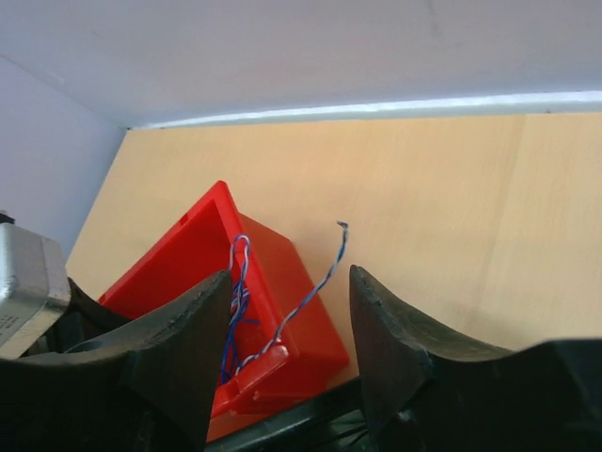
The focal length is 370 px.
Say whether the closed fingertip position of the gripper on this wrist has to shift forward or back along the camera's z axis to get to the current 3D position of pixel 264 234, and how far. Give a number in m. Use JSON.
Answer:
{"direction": "forward", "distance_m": 0.083}

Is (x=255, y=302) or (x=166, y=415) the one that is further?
(x=255, y=302)

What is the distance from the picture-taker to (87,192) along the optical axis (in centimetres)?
54.5

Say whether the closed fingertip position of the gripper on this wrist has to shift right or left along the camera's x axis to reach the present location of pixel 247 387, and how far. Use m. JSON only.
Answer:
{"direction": "left", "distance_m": 0.020}

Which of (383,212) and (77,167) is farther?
(77,167)

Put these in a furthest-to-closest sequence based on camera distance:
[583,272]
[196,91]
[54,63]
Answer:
[54,63]
[196,91]
[583,272]

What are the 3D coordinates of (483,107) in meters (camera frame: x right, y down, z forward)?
(0.109, -0.072, 0.221)

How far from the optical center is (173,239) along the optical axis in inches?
9.60

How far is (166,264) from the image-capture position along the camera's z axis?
259 mm

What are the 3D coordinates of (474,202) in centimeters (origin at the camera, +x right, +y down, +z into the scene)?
(9.6, -1.4, 20.7)

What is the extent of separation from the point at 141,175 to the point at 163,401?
1.390ft

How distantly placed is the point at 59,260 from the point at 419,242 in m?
0.182

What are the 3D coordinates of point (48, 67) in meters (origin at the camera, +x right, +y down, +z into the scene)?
(-0.298, -0.189, 0.430)

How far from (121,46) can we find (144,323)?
0.321m

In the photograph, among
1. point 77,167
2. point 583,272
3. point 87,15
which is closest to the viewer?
point 583,272

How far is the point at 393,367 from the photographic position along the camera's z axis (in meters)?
0.069

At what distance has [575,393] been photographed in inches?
1.21

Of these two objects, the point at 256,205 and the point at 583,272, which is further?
the point at 256,205

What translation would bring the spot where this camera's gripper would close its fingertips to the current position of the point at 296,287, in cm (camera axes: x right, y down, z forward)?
(0.2, 1.6, 7.4)

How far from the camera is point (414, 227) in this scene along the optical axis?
22.3 centimetres

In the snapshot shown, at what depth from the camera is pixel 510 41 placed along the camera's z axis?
179mm

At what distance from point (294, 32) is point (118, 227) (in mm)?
316

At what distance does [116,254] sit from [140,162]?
12.2cm

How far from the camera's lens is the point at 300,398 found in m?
0.204

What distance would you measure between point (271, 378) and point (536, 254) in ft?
0.460

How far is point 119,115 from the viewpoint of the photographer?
515 mm

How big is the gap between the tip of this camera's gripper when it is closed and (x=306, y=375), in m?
0.074
